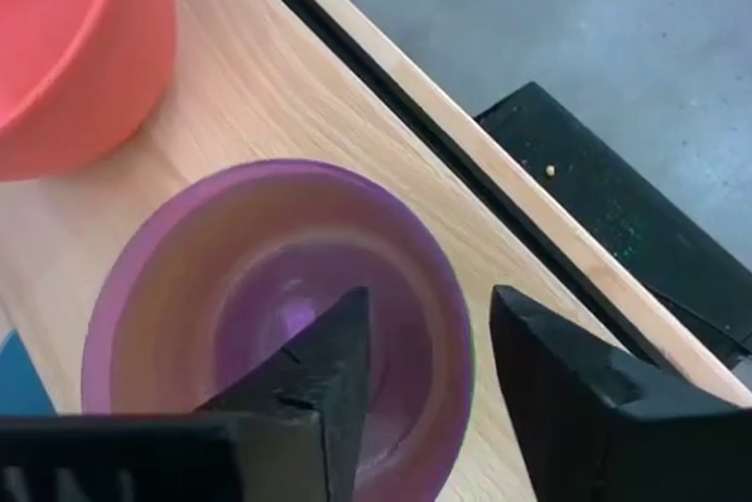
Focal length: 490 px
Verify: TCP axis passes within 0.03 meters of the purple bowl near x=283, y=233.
no
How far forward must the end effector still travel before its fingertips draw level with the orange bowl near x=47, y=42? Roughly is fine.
18 centimeters
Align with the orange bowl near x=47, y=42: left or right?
left
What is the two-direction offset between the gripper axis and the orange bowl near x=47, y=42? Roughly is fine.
19 centimeters to the left, 6 centimeters up
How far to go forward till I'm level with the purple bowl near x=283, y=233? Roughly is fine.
6 centimeters
